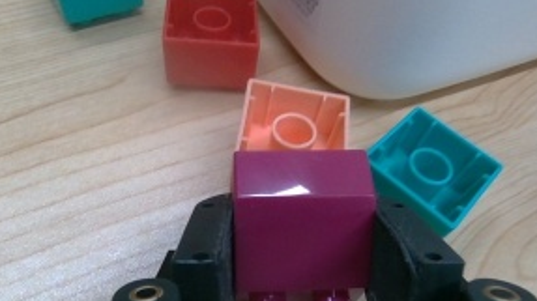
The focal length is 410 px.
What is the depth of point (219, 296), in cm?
7.2
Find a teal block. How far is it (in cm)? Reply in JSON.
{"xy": [433, 172], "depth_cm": 12.3}
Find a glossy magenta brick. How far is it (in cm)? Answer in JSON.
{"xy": [304, 191], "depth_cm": 8.3}
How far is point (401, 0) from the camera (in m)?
0.112
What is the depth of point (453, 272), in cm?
6.9
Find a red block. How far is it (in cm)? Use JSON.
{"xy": [210, 36], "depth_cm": 13.9}
